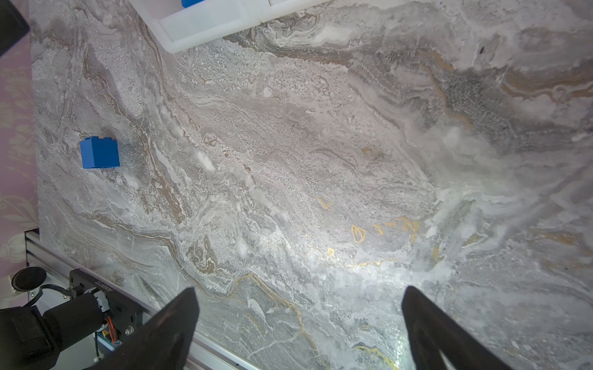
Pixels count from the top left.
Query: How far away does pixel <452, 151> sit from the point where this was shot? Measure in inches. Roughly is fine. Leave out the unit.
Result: 7
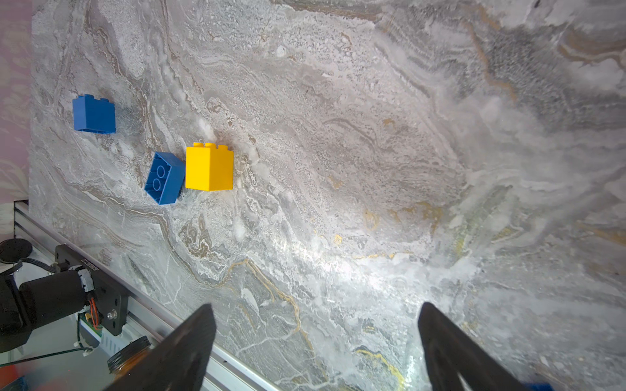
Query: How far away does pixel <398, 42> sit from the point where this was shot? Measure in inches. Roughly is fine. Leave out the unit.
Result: 7
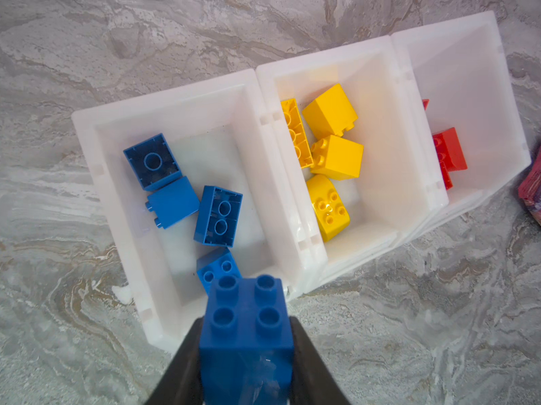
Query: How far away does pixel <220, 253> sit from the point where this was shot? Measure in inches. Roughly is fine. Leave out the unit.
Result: 8
